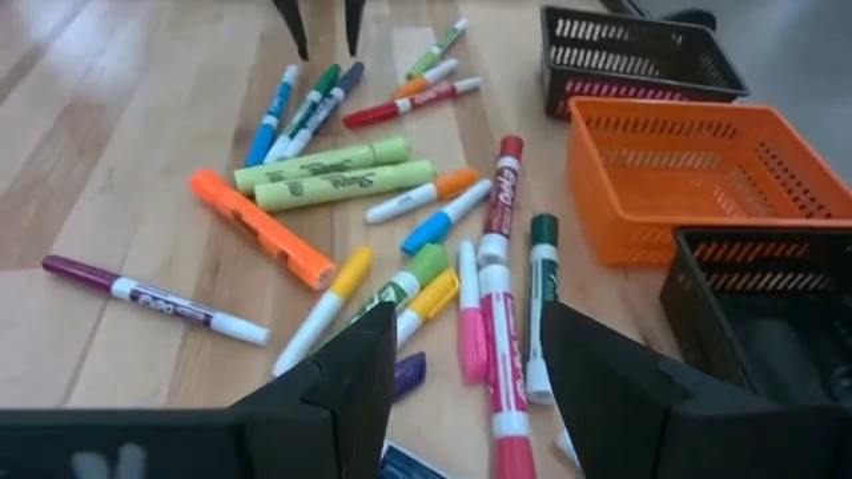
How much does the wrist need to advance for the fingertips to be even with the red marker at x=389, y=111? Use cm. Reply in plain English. The forward distance from the fingertips along the gripper's axis to the red marker at x=389, y=111 is 26.7 centimetres.
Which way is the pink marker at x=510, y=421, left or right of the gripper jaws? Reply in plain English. The pink marker at x=510, y=421 is positioned to the gripper's right.
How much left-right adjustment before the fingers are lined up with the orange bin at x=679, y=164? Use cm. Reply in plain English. In the left-right direction, the orange bin at x=679, y=164 is displaced from the claw by 18.3 centimetres right.
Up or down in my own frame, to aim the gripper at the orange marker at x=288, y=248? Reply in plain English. For pointing at the orange marker at x=288, y=248, the required vertical shift in the tool frame is down.
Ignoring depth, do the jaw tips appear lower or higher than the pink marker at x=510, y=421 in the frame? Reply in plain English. The jaw tips are higher in the frame.
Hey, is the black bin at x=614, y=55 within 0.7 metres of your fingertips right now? yes
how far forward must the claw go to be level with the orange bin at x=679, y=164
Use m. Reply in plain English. Ignoring sideways offset, the orange bin at x=679, y=164 is ahead of the fingertips along the tool axis by 0.234 metres.
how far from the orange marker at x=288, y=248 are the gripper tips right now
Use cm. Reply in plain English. Measured from the fingertips, the orange marker at x=288, y=248 is 16.4 centimetres away.
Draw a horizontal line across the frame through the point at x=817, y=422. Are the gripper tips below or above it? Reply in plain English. The gripper tips appear above the point at x=817, y=422 in the frame.
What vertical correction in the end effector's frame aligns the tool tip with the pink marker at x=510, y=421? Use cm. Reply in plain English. The gripper's vertical error to the pink marker at x=510, y=421, expressed in its own frame, is 9.0 centimetres down.
